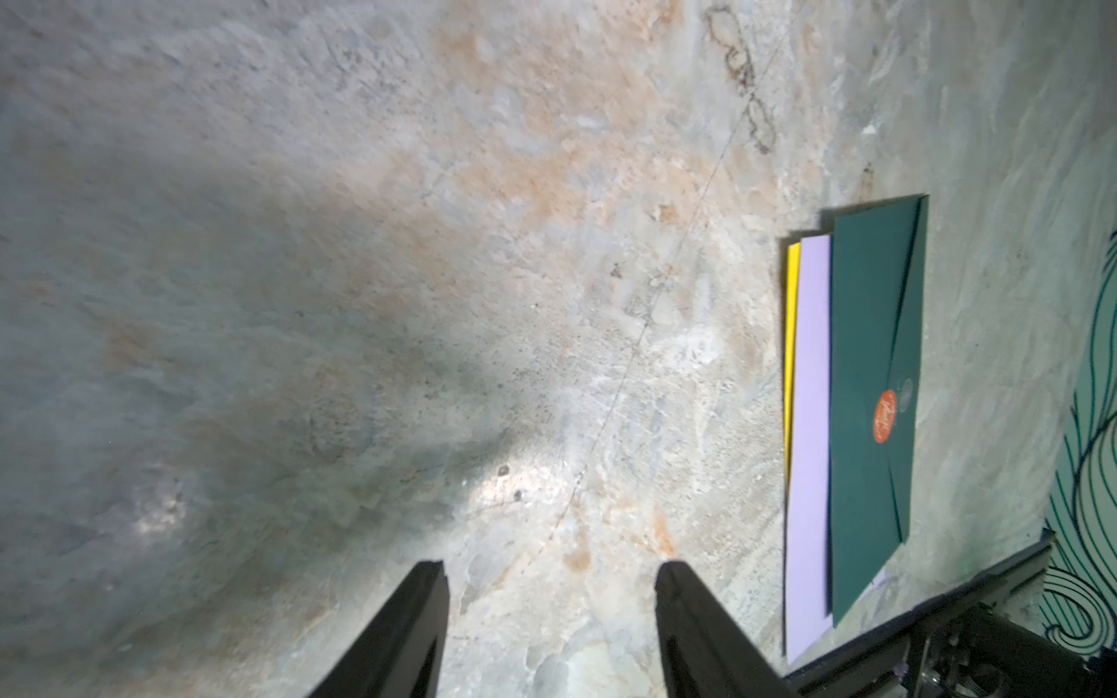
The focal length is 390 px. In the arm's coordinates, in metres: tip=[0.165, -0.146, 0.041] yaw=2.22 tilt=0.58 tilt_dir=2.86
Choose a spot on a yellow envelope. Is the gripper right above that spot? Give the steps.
Yellow envelope: at (789, 363)
Where the gripper would land: (498, 506)
Gap right in the picture ≈ 0.149 m
Gap up in the picture ≈ 0.034 m
Picture right, in the arm's axes = (cos(yaw), sin(yaw)) = (cos(2.22), sin(2.22)) = (-0.605, 0.797)
Picture up, in the arm's axes = (-sin(yaw), cos(yaw)) = (-0.797, -0.605)
Move = gap right · picture right + gap up · picture up = 0.149 · (-0.605, 0.797) + 0.034 · (-0.797, -0.605) = (-0.117, 0.098) m
Target = tip + move = (0.165, -0.146) + (-0.117, 0.098) = (0.048, -0.048) m
Distance to move = √((-0.117)² + 0.098²) = 0.153 m
Lined up (within 0.02 m)? 0.153 ≥ 0.02, so no
